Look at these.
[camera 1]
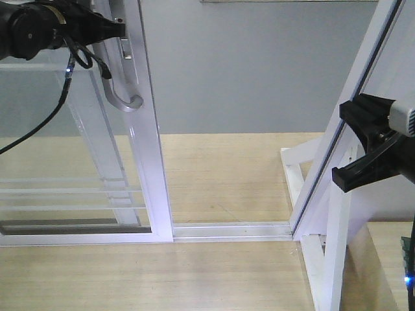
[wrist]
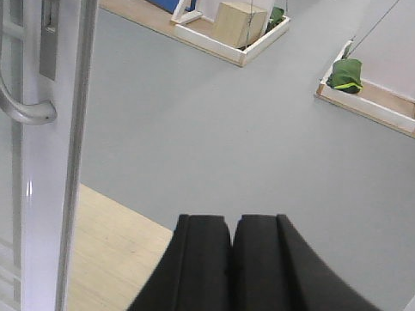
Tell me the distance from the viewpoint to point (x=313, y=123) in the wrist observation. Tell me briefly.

Approximately 2.31 m.

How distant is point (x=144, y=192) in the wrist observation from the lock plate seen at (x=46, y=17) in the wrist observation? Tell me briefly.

Close to 1.16 m.

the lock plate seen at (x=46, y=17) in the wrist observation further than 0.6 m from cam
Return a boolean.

false

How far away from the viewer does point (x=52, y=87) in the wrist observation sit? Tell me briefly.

Looks like 0.56 m.

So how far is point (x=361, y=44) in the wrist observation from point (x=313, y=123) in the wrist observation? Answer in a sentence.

I'd say 0.94 m.

